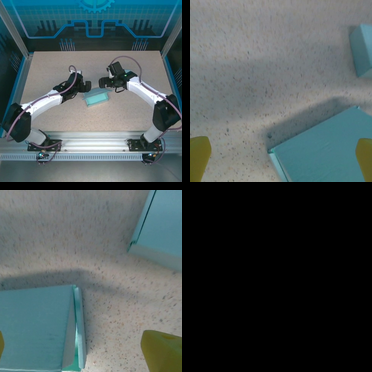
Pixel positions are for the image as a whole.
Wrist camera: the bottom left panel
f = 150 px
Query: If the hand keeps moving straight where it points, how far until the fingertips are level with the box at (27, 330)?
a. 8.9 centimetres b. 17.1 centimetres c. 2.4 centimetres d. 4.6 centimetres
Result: d
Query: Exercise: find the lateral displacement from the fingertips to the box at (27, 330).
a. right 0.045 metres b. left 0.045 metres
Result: b
